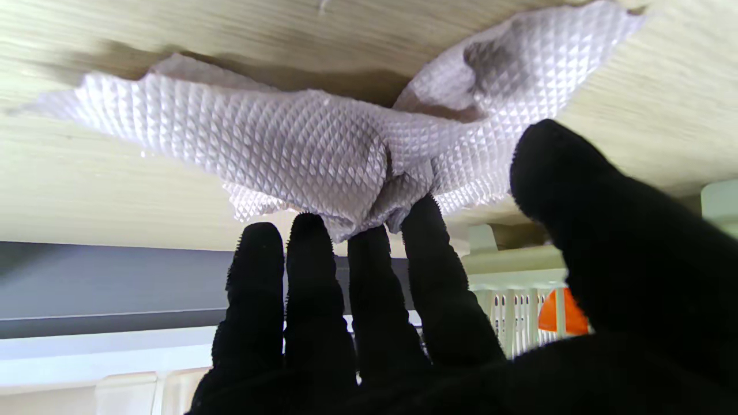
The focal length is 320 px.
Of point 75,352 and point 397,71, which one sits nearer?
point 397,71

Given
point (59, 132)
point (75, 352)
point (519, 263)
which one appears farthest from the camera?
point (75, 352)

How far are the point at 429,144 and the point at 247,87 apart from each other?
0.065 m

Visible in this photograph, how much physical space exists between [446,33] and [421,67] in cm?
1.4

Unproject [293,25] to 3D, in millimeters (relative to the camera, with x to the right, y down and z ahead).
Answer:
(-22, -48, 84)

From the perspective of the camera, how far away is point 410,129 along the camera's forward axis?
0.109 meters

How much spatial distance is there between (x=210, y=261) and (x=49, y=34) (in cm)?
46.9

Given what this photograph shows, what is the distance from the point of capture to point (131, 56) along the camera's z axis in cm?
9.4

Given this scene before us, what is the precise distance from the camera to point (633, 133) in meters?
0.139

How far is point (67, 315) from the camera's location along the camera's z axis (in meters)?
0.428

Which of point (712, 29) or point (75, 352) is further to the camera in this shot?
point (75, 352)

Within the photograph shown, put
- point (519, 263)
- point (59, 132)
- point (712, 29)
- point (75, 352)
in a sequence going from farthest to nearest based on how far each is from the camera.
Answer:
point (75, 352) → point (519, 263) → point (59, 132) → point (712, 29)

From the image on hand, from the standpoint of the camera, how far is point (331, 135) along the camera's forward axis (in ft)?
0.361

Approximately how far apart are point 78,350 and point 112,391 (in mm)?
73

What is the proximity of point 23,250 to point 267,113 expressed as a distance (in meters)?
0.578

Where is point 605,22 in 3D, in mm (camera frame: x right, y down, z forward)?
(61, -48, 82)

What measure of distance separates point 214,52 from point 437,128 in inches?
2.90

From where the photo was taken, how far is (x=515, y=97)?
10.3 centimetres

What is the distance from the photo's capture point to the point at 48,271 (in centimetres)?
43.8

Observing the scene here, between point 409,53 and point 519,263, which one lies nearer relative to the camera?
point 409,53

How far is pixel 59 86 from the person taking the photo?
0.351 ft

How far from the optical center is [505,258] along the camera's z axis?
293 mm

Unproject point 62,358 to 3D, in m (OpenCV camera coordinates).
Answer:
(-0.412, 0.204, 0.409)
